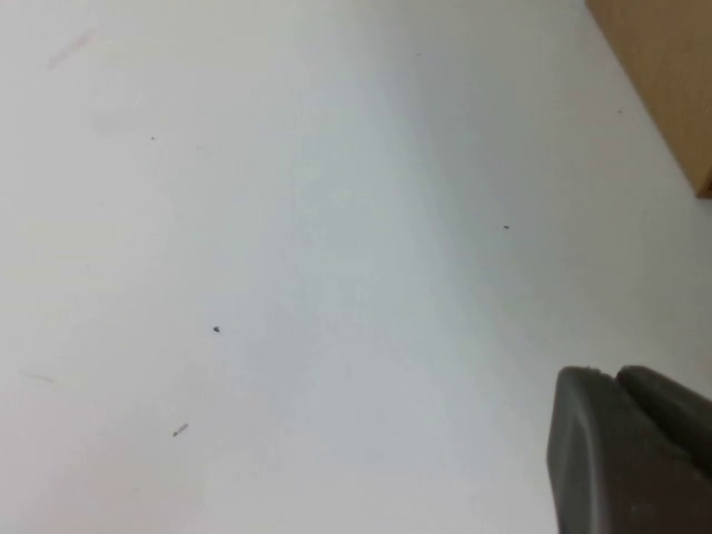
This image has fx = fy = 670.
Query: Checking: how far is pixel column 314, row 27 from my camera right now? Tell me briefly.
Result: 18.8 in.
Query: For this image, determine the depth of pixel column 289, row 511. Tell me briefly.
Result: 8.8 in, roughly.
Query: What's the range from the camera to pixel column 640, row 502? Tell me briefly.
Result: 2.9 in or so.
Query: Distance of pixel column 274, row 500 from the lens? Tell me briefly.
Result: That's 8.9 in.
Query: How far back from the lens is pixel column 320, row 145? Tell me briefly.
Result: It's 14.8 in away.
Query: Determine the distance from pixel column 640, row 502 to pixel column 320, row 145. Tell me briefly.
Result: approx 12.7 in
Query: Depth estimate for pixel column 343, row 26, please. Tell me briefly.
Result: Close to 18.8 in.
